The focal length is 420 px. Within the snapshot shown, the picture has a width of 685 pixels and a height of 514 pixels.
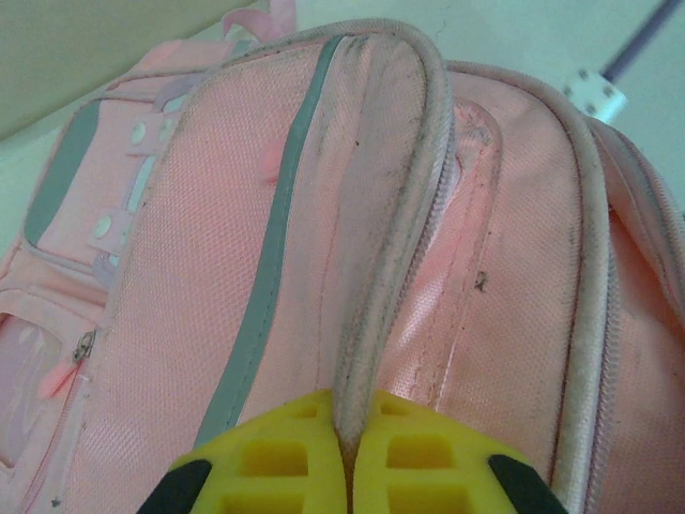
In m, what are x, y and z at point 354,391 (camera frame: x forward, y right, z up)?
(0.072, 0.002, -0.023)

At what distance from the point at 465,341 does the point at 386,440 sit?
0.036m

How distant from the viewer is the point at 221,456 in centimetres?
6.4

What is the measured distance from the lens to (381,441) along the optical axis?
6.9 centimetres

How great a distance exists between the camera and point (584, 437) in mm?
79

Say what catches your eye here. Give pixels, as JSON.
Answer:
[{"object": "pink fabric student bag", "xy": [320, 213]}]

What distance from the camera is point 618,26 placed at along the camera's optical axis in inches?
14.79

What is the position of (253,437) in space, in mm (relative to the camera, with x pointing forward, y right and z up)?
(70, -15, -30)

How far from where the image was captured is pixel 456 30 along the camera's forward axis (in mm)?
347

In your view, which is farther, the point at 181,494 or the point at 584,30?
the point at 584,30

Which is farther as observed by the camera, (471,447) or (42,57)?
(42,57)

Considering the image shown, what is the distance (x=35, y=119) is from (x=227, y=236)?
37.5 cm

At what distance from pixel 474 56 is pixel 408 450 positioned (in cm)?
34.6

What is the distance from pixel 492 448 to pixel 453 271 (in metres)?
0.042

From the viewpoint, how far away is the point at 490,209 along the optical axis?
102 mm

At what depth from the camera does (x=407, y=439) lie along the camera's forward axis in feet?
0.232

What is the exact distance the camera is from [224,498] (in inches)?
2.17

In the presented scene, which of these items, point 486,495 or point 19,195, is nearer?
point 486,495
